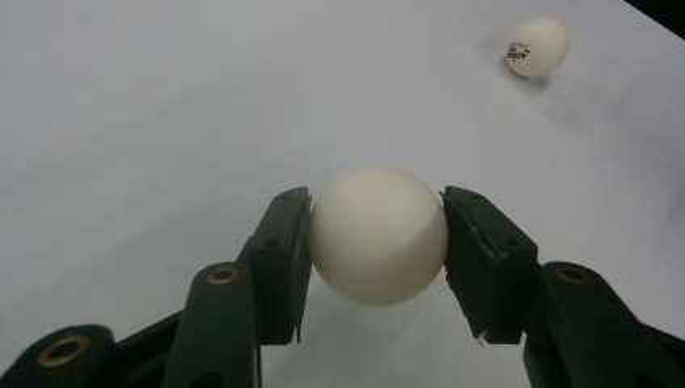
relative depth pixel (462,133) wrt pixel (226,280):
0.15 m.
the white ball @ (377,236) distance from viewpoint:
0.08 m.
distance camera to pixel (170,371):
0.05 m.
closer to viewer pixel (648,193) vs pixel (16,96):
Pixel (16,96).
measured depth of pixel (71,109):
0.17 m.
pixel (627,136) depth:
0.26 m.
